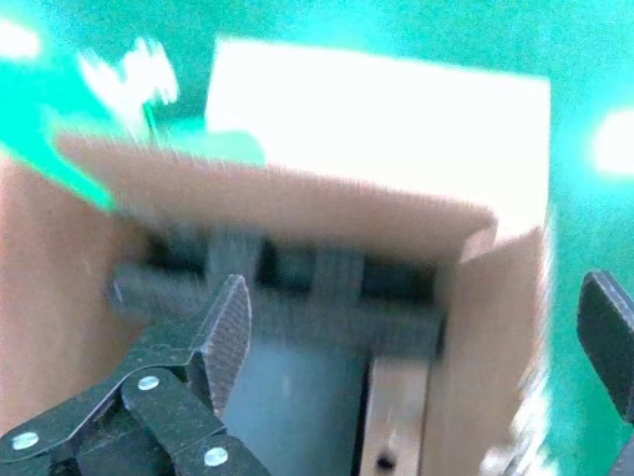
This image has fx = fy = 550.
Are the camera and the point at (338, 56) less than 0.3 meters apart?
No
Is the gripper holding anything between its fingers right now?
No, the gripper's fingers are open and don't appear to be holding anything.
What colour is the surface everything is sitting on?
The surface is a bright teal green.
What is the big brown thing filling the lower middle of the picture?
It's an open cardboard box with some things inside it.
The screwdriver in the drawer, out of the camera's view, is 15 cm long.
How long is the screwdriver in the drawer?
15 cm long.
how far is it the cardboard box at pixel (395, 435) to the point at (313, 447)
(in metres) Number only.
0.068
Estimate how far from the lens the cardboard box at pixel (395, 435) is. (in metres) Number only.
0.440
